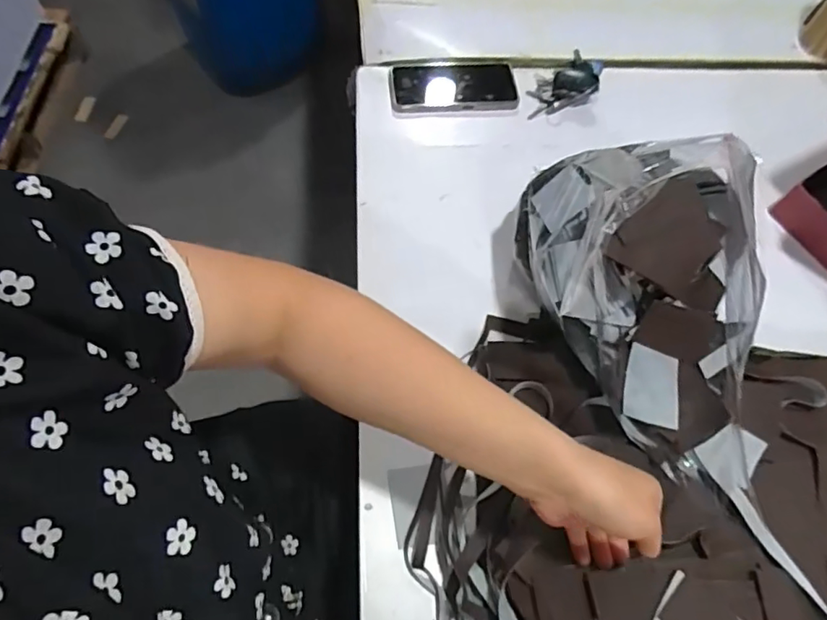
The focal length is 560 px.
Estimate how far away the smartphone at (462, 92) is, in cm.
73.6
